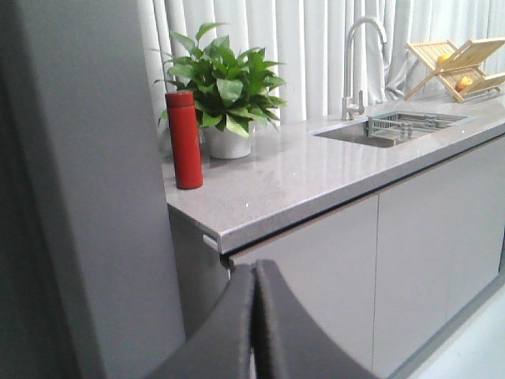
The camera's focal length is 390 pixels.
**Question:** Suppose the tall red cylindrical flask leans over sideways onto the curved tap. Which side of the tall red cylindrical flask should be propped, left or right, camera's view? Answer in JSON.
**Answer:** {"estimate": "right"}

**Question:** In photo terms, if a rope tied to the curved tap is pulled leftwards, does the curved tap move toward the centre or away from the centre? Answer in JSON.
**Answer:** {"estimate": "toward the centre"}

